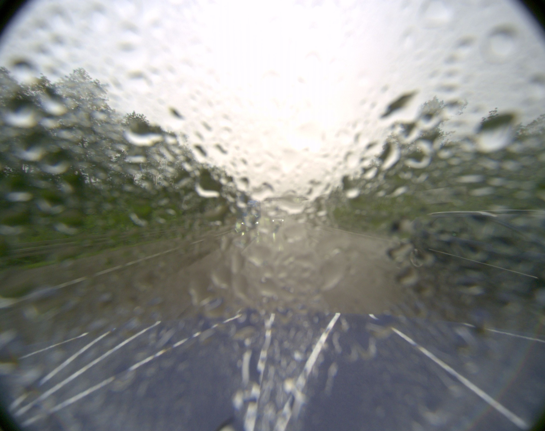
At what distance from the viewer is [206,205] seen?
4199 centimetres

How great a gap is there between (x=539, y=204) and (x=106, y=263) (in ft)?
47.3

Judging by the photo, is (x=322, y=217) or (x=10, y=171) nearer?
(x=322, y=217)

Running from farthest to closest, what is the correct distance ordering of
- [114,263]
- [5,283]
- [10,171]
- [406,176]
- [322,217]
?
[406,176], [10,171], [322,217], [114,263], [5,283]

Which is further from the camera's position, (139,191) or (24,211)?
(139,191)

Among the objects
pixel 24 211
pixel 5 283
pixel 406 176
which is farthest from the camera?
pixel 406 176

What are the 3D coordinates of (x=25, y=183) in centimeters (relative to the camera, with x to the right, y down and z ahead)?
(-3808, -522, 2943)

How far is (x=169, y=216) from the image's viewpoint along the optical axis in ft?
83.6

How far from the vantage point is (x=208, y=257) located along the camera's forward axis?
26.7 feet

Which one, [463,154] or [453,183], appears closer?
[463,154]

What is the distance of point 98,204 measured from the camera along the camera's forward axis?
3380 centimetres

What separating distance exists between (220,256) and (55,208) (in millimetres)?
41260

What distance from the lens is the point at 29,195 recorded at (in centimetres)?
3189

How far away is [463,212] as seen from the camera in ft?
25.4

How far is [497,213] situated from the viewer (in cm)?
627

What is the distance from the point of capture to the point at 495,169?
24888 mm

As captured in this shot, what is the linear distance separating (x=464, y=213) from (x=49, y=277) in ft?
53.4

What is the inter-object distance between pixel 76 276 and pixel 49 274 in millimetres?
1300

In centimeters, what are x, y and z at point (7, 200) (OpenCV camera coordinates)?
(-4313, -280, 3104)

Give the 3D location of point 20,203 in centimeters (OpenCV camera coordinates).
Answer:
(-3976, -220, 3010)

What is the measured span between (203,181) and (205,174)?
9.45 ft

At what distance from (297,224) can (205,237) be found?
1469 cm

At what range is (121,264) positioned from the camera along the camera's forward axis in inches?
297
